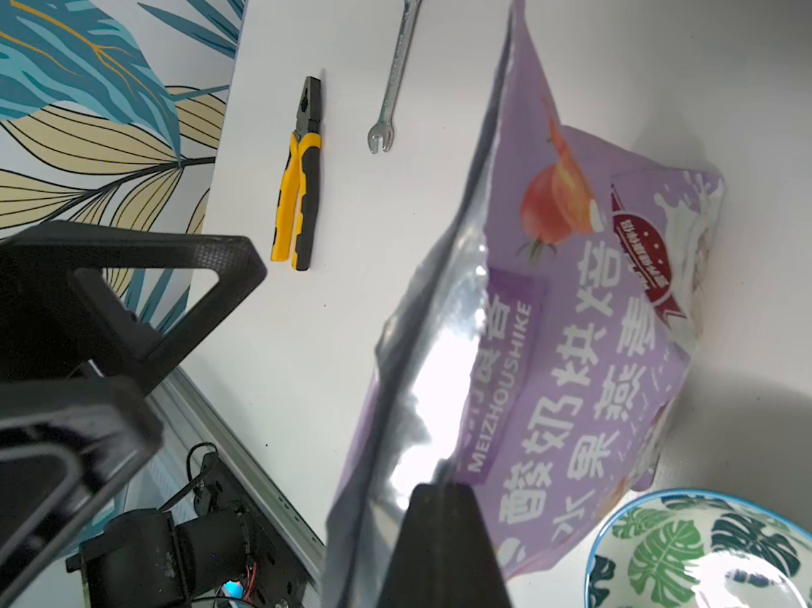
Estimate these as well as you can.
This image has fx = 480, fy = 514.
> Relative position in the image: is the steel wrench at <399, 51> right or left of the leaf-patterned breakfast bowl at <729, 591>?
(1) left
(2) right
1
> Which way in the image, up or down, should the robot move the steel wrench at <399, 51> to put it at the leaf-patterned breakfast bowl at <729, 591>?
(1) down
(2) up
1
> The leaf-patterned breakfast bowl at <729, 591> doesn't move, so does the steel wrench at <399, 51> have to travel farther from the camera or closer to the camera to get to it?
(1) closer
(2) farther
1
